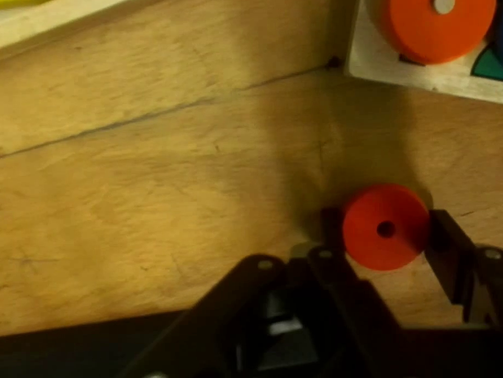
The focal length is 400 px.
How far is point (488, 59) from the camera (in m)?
0.145
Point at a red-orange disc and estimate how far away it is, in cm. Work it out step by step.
Pixel: (385, 222)
Endpoints: (385, 184), (385, 270)
Apparent size = 270 - 184 = 86 px
Real size ≈ 3.5 cm
Depth = focal length × real size / apparent size = 400 × 3.5 / 86 = 16.3 cm
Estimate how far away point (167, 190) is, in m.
0.164
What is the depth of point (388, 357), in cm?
7.5
